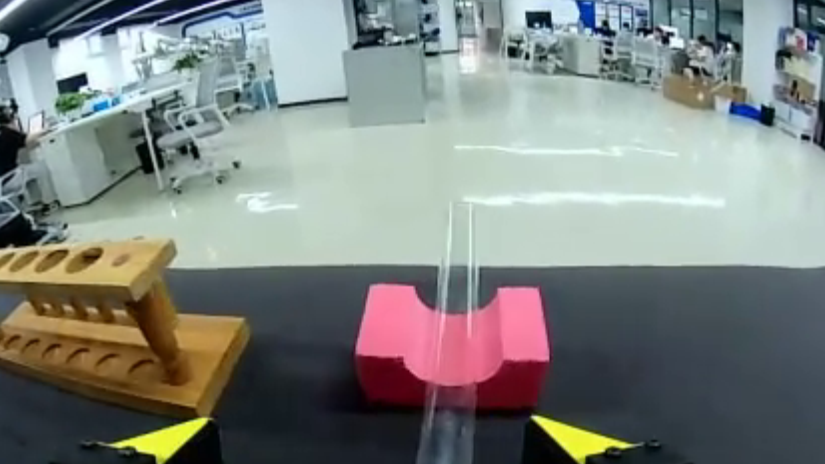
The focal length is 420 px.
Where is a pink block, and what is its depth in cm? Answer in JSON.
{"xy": [504, 361], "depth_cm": 16.1}
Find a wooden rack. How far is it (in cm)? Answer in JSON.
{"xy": [96, 331], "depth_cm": 23.1}
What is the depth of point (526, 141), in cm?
303.2
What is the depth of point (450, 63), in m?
5.398
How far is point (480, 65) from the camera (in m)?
5.464
